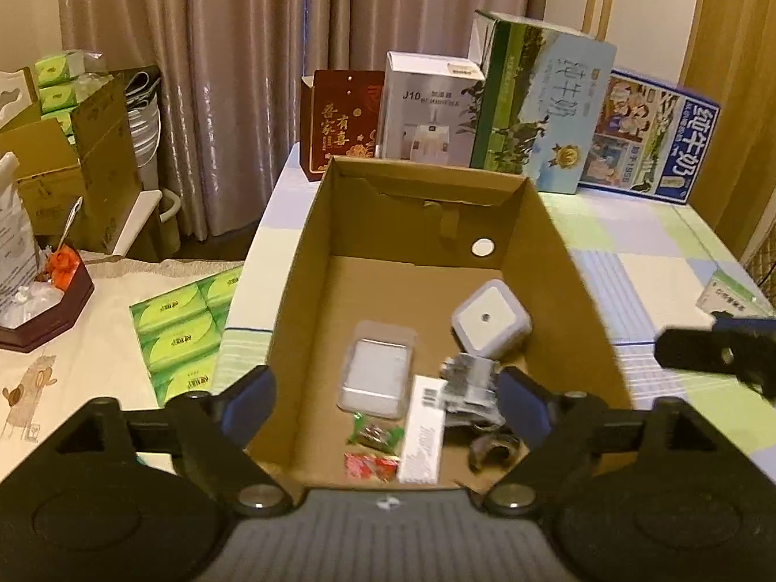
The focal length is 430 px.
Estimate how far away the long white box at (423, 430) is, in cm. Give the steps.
True span ≈ 2.9 cm
Opposite edges: (405, 428), (444, 434)
Span in pixels = √((444 − 405)² + (434 − 428)²) = 39 px
Depth = focal length × true span / span in pixels = 430 × 2.9 / 39 = 32.0 cm
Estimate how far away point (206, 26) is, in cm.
124.6
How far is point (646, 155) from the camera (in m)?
0.677
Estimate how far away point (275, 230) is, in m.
0.546
